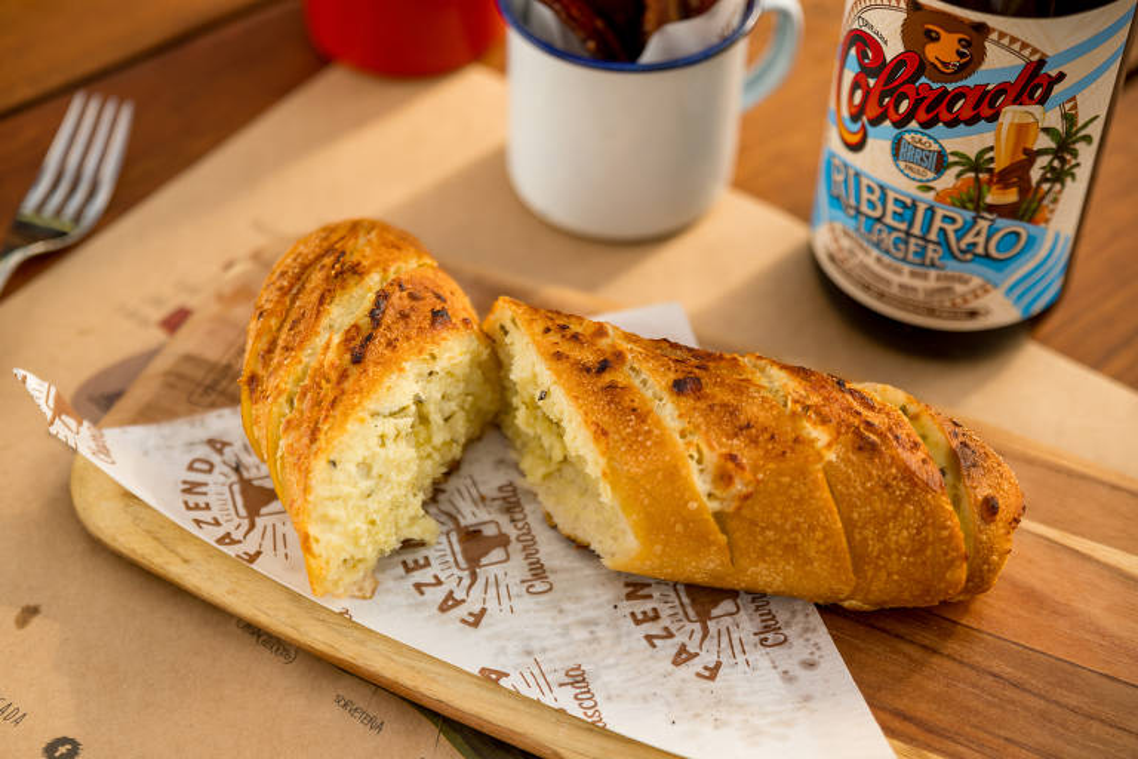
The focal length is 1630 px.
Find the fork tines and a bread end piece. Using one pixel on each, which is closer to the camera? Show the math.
Fork tines: pixel (80, 165), depth ≈ 49.2 cm
Bread end piece: pixel (363, 395), depth ≈ 37.6 cm
Compare the depths: 37.6 < 49.2
Closer to the camera: bread end piece
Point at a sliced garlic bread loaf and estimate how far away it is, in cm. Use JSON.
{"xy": [738, 467], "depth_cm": 36.8}
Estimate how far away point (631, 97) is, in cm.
43.7
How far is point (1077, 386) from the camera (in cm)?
45.0
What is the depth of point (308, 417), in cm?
37.8
